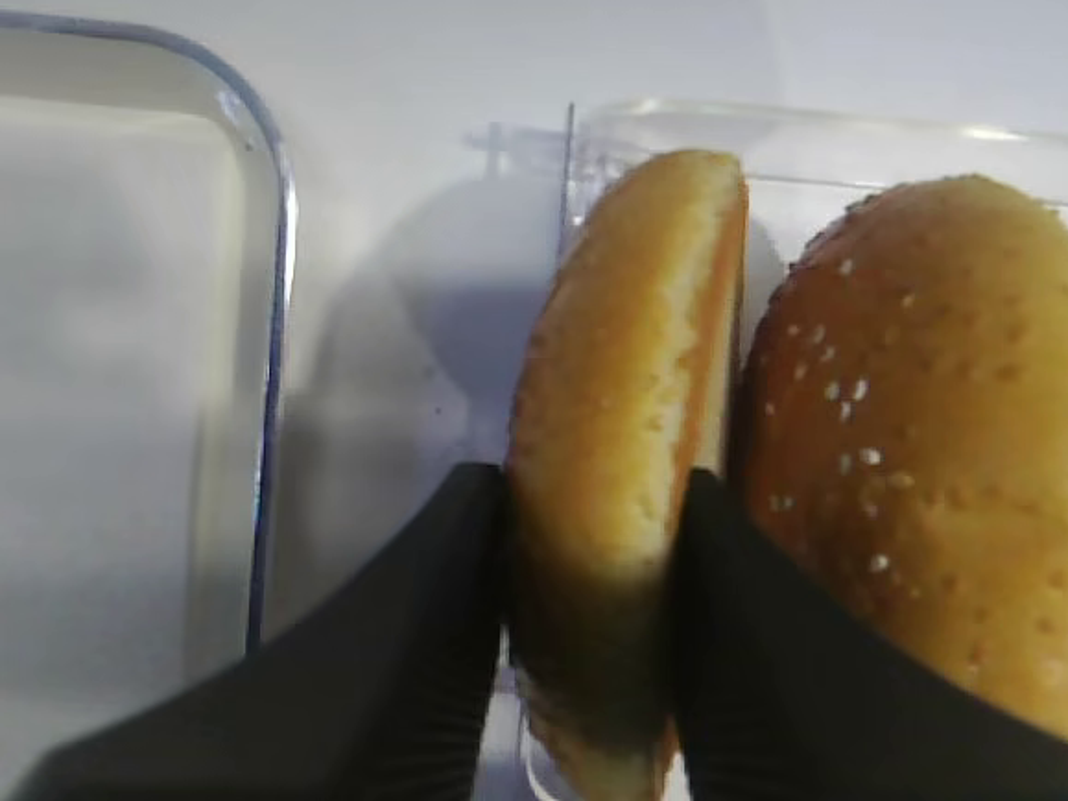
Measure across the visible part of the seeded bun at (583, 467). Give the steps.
True size ≈ 2.2 cm
Endpoints: (508, 456), (685, 482)
Size in the image = √((685 - 508)² + (482 - 456)²) = 179 px
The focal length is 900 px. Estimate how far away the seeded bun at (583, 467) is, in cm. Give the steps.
Distance from the camera = focal length × true size / size in the image = 900 × 2.2 / 179 = 11.1 cm
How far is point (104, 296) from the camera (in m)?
0.18
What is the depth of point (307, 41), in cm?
18.5
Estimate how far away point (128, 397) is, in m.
0.19
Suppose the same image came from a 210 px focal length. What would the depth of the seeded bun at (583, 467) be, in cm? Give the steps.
Distance from the camera = focal length × true size / size in the image = 210 × 2.2 / 179 = 2.6 cm
